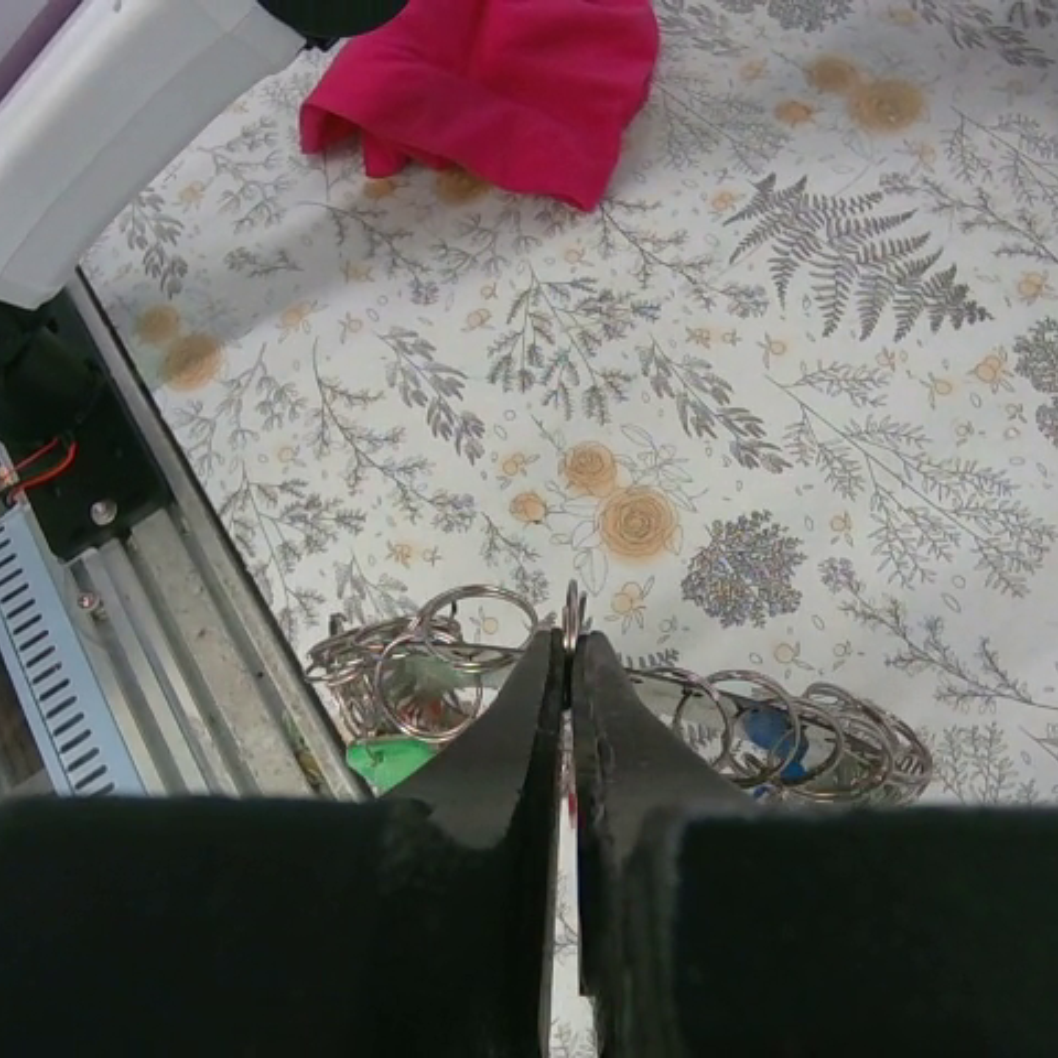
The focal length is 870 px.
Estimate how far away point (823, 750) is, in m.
0.387
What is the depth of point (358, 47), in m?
0.492
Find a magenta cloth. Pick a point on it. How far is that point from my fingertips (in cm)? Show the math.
Where the fingertips would meet: pixel (572, 647), depth ≈ 14.9 cm
Magenta cloth: pixel (521, 93), depth ≈ 52.4 cm
Forward = object depth − fingertip depth = 52.4 − 14.9 = 37.5 cm
Right of the fingertips ≈ -3.3 cm
Down from the fingertips ≈ -29.1 cm
Distance = √(forward² + right² + down²) = √(37.5² + (-3.3)² + (-29.1)²) = 47.6 cm
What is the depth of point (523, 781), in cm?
8.3
